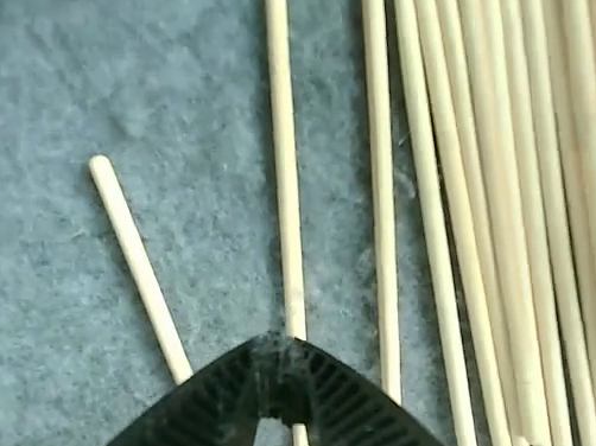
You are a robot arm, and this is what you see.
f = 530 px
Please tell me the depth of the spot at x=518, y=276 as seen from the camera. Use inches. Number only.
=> 6.0
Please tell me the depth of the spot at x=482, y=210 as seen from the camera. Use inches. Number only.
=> 6.0
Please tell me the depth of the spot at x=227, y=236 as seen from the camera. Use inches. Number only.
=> 6.1
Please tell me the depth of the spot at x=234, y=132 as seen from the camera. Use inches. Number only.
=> 6.0
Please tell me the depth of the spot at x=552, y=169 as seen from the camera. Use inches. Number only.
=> 5.9
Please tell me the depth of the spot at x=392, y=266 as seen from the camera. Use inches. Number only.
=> 6.0
